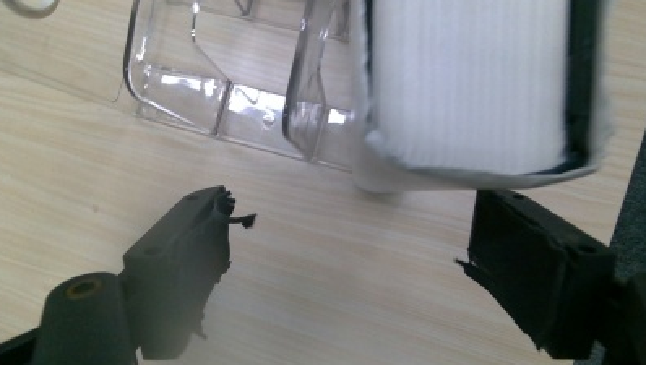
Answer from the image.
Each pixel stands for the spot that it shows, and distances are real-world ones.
As the crow flies, pixel (335, 18) to pixel (234, 128) is 0.119 m.
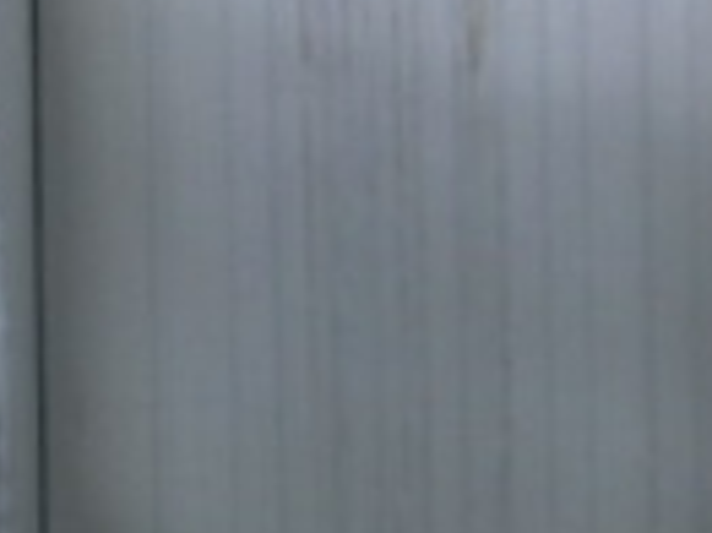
As the crow flies, pixel (269, 24) to pixel (388, 290) is 0.016 m.
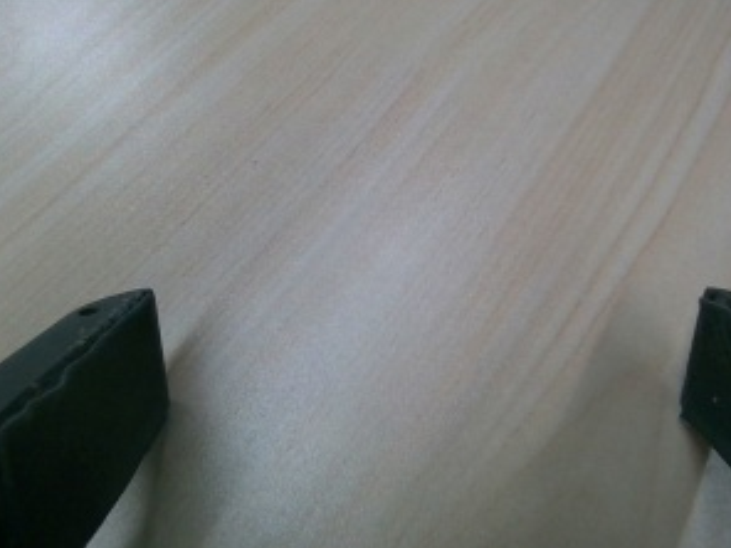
As the crow flies, pixel (317, 233) to pixel (633, 245) is 0.067 m.
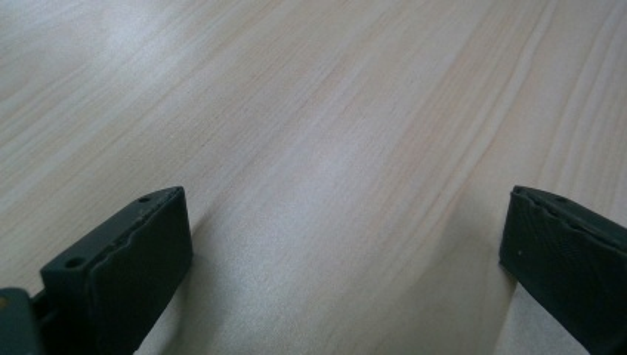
As the crow flies, pixel (311, 31) to pixel (568, 207) is 0.116 m.
